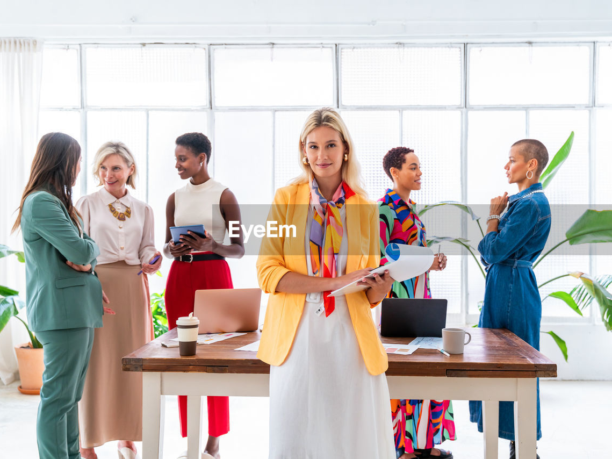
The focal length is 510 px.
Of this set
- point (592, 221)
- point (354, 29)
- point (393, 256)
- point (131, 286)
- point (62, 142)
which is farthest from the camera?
point (354, 29)

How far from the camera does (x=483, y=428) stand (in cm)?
242

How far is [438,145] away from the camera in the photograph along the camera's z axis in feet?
15.6

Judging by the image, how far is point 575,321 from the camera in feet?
15.4

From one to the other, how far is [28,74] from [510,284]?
4420 mm

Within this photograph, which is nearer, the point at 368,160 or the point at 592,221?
the point at 592,221

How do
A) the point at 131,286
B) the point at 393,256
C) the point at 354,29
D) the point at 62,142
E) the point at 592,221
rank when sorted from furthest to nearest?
the point at 354,29, the point at 592,221, the point at 131,286, the point at 62,142, the point at 393,256

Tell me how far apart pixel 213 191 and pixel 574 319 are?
12.0 ft

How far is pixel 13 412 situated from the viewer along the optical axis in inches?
149

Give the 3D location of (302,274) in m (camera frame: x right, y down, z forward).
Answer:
(-0.01, 0.14, 1.65)

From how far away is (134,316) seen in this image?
2.83m

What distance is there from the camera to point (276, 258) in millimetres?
1706

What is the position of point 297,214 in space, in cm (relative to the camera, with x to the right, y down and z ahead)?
(-3, -5, 171)

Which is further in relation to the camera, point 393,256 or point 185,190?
point 185,190

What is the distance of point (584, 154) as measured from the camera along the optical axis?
4.70m

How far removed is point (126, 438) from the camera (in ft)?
9.11

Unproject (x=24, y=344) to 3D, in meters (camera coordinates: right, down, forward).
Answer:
(-2.40, 0.98, 4.41)

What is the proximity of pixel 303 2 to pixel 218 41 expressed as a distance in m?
0.86

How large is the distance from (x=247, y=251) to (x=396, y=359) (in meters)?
3.46

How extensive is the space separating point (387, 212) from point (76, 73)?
367 cm

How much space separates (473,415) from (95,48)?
4501 millimetres

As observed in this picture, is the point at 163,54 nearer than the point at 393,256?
No

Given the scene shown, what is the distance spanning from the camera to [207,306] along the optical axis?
2300 mm
